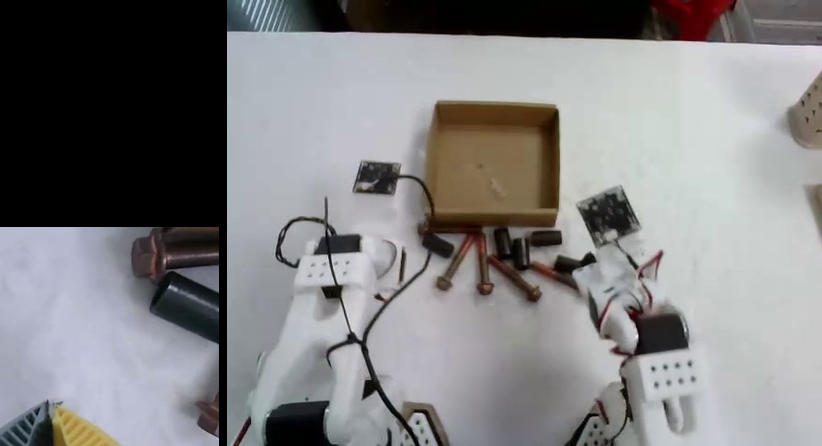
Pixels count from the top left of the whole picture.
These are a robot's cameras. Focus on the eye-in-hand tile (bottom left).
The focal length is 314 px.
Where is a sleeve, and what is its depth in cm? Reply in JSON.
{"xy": [201, 310], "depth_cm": 12.1}
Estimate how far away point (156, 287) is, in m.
0.136
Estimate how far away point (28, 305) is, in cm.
14.0
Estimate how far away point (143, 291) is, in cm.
13.7
